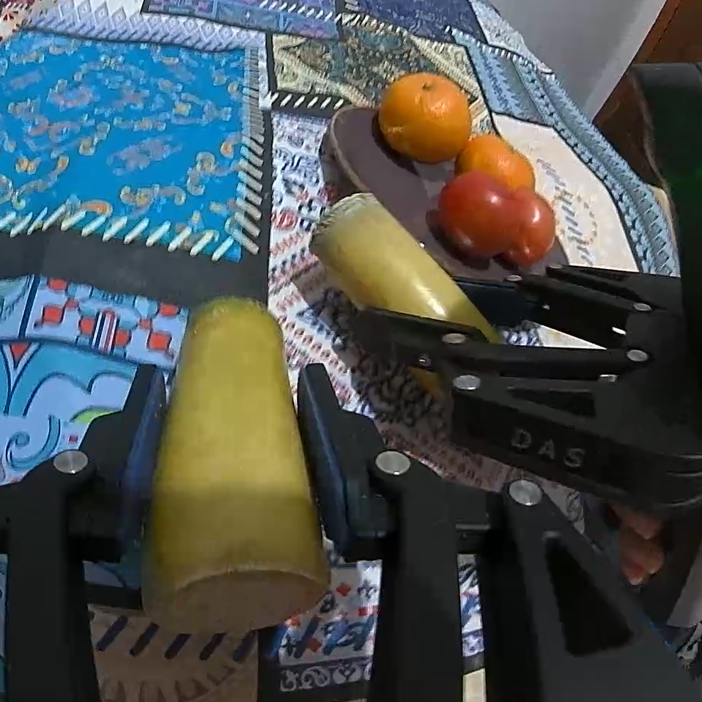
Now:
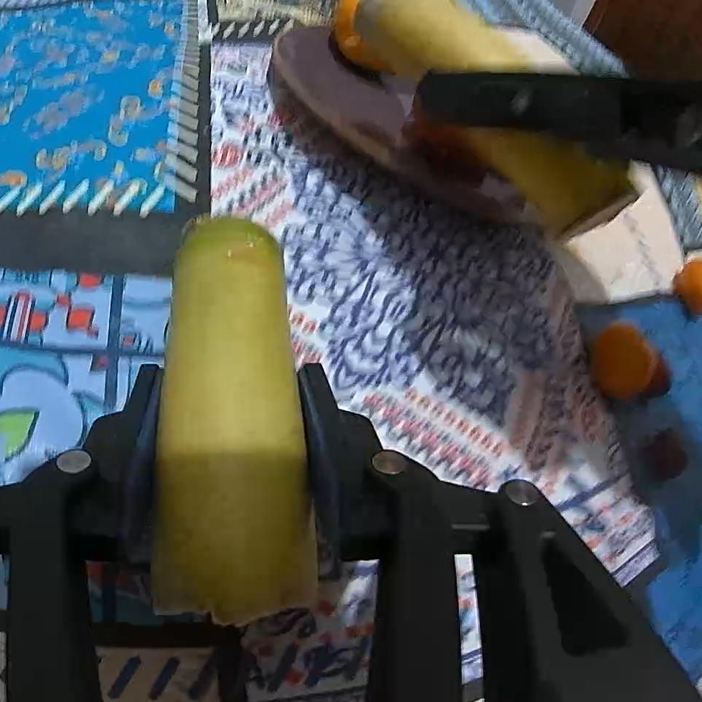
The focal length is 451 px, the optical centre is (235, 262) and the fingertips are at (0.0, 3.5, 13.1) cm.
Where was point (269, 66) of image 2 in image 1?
[322, 143]
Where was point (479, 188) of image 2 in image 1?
[488, 278]
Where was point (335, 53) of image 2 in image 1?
[378, 139]
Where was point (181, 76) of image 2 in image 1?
[248, 141]
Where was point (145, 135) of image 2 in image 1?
[218, 190]
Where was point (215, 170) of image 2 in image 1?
[274, 231]
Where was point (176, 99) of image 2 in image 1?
[244, 162]
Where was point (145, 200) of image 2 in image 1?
[217, 247]
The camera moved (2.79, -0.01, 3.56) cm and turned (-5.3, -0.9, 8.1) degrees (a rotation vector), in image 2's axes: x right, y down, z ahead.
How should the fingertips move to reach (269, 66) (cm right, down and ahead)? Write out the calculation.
Same point in image 1: (322, 143)
Lens distortion: small
Without the rotation = (322, 143) rotated by (5.3, 0.9, -8.1) degrees = (311, 85)
Parallax in x = 311 − 269 = 42 px
Pixels from centre = 311 − 235 = 76 px
Depth = (focal length × move right − pixels from centre × move ahead) / parallax = (451 × 2.79 − 76 × 3.56) / 42 = (1258.29 − 270.56) / 42 = 987.73 / 42 = 23.5 cm
Right of the camera ≈ 1.9 cm
Down from the camera ≈ -11.0 cm
Offset = (right, down, depth) − fingertips = (1.9, -11.0, 23.5) − (0.0, 3.5, 13.1) = (1.9, -14.5, 10.4) cm
Is that point where the fingertips would close? no
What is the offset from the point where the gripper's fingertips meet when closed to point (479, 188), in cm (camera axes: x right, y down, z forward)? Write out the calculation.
Same point in image 1: (488, 278)
Lens distortion: too large to triangulate
Depth by eye ≈ 16.3 cm
Right of the camera ≈ 10.0 cm
Down from the camera ≈ -3.0 cm
Offset = (right, down, depth) − fingertips = (10.0, -3.0, 16.3) − (0.0, 3.5, 13.1) = (10.0, -6.5, 3.2) cm
Is that point where the fingertips would close? no
